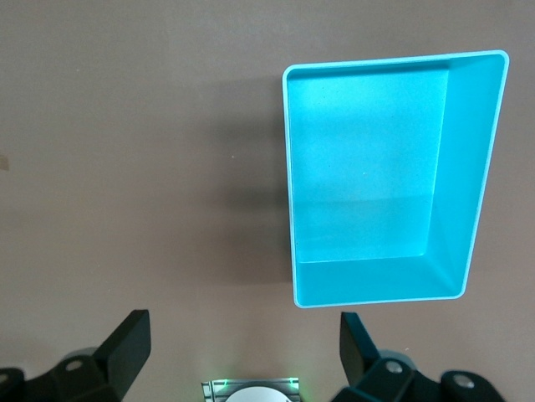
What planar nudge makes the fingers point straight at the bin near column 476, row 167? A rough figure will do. right by 27 centimeters, up by 7 centimeters
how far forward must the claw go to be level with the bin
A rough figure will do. around 24 centimeters
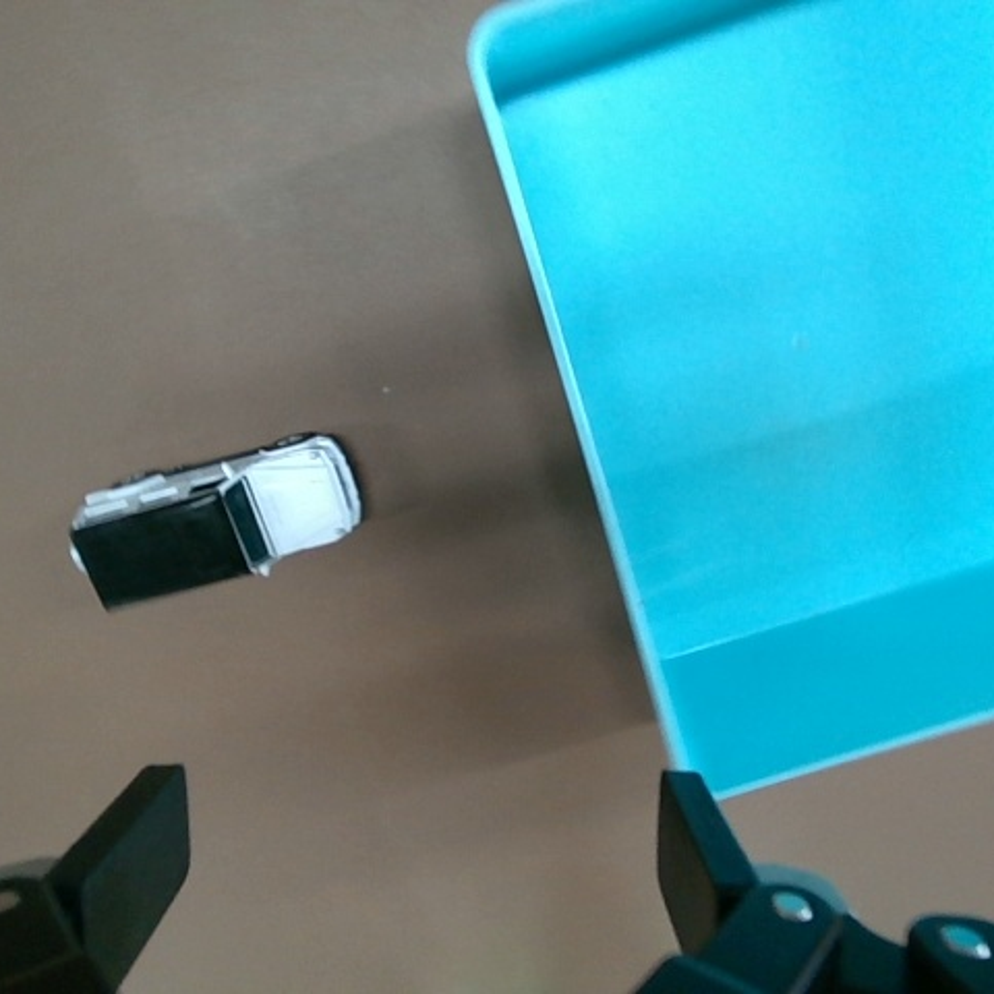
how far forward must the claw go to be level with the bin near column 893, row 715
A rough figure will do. around 18 centimeters
